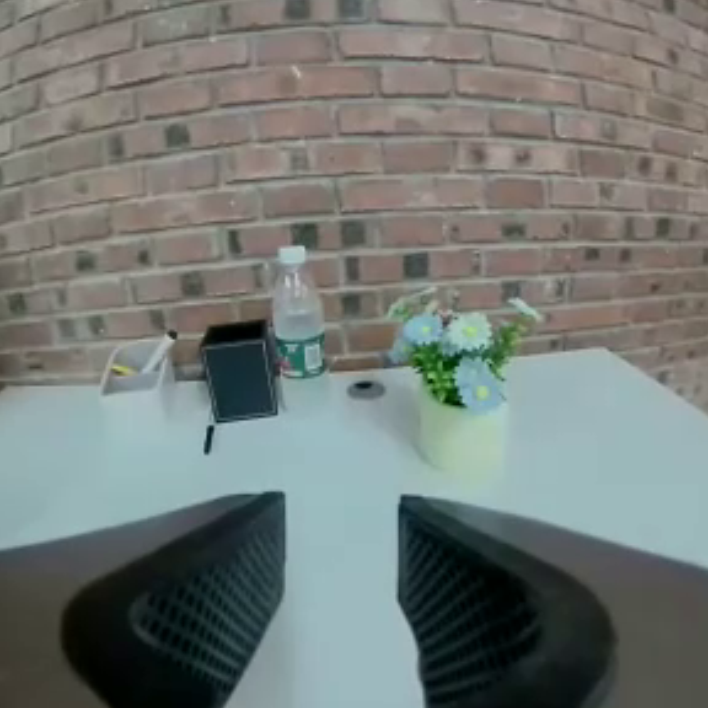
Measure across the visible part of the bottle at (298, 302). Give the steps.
Physical size: about 16.3 cm
Endpoints: (298, 247), (298, 377)
Size in pixels = 377 - 247 = 130 px
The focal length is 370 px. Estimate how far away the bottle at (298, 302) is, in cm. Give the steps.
Depth = focal length * physical size / size in pixels = 370 * 16.3 / 130 = 46.4 cm
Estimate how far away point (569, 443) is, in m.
0.40
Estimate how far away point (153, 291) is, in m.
0.58
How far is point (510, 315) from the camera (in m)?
0.63
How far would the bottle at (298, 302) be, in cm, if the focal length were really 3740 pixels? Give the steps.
Depth = focal length * physical size / size in pixels = 3740 * 16.3 / 130 = 468.9 cm
